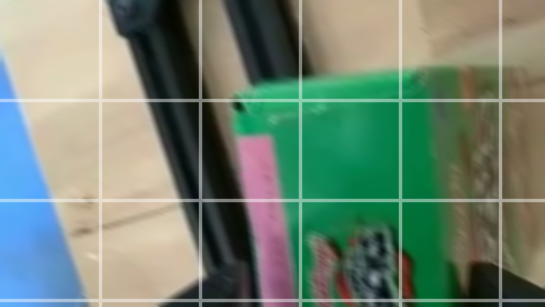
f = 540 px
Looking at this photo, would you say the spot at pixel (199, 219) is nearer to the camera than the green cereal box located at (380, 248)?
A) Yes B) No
B) No
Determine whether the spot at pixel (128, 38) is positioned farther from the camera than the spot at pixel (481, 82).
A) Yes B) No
A) Yes
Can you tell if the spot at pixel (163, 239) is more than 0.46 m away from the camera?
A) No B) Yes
A) No
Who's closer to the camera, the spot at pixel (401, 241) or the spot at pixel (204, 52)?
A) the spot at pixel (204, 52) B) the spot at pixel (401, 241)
B) the spot at pixel (401, 241)
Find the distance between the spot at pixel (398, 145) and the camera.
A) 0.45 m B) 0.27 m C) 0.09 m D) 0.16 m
C) 0.09 m
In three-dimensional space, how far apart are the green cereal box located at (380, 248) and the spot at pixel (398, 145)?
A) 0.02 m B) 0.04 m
A) 0.02 m
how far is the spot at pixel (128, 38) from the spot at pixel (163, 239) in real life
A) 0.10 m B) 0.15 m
A) 0.10 m
